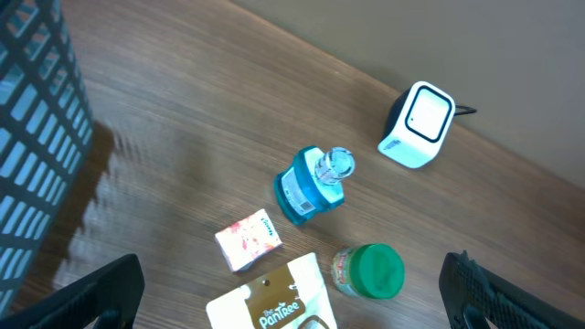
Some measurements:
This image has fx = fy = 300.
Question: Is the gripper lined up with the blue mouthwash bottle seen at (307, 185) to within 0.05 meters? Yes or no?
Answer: no

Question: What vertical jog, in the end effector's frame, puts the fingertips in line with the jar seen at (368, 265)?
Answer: In the tool frame, the vertical correction needed to align with the jar seen at (368, 265) is 20 centimeters down.

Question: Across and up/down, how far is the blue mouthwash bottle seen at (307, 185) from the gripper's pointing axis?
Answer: Move the gripper 2 centimeters to the right and 9 centimeters down.

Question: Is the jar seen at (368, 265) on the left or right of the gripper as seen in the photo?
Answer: Right, judging by the image.

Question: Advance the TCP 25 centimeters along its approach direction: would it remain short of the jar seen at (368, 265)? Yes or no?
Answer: no

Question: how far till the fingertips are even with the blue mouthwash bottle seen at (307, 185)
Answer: Something like 22 centimeters.

